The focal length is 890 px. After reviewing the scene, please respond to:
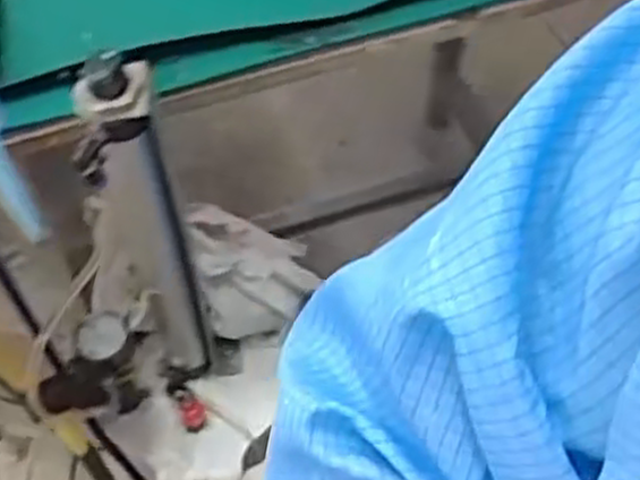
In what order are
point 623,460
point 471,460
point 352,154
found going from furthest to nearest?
point 352,154, point 471,460, point 623,460

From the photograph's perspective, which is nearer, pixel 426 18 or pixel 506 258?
pixel 506 258

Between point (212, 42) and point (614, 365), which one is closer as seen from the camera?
point (614, 365)

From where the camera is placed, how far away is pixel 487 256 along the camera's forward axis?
24.8 cm

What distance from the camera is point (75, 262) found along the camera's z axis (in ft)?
2.598

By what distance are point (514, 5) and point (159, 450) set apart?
414mm

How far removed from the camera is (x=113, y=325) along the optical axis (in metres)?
0.631

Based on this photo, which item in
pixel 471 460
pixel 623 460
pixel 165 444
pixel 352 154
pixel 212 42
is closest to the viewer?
pixel 623 460

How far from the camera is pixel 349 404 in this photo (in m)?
0.321

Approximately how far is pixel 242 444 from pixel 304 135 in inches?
31.20

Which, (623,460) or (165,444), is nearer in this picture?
(623,460)

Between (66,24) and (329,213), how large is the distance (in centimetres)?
44.3

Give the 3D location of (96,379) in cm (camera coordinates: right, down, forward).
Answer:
(-16.7, 10.5, 65.4)

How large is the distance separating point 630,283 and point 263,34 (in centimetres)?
36.3

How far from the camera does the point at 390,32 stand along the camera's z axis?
0.556m

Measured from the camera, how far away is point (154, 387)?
2.404 feet

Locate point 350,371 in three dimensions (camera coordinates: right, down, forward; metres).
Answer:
(0.011, 0.050, 0.340)

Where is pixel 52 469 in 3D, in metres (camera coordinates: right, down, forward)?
(-0.321, 0.276, 1.048)

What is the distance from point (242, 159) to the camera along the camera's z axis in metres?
1.413

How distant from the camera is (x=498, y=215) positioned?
0.250 meters

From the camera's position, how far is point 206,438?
0.698 meters

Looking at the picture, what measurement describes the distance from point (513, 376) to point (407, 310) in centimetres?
3.4

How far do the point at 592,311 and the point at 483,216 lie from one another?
0.126 feet
